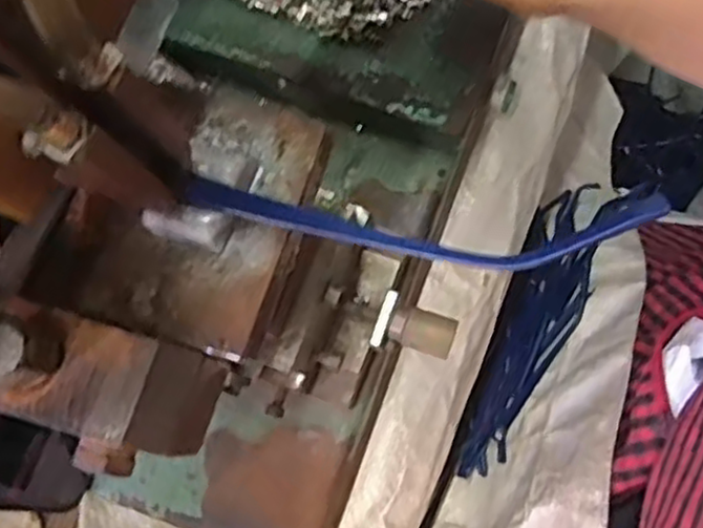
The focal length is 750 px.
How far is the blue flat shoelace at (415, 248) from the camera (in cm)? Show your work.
Edge pixels: (182, 198), (663, 217)
Real size ≈ 13.5 cm
Size in the image = sqrt((663 - 182)^2 + (217 - 198)^2) = 481 px
Distance from the camera = focal length * real size / size in the image = 750 * 13.5 / 481 = 21.0 cm
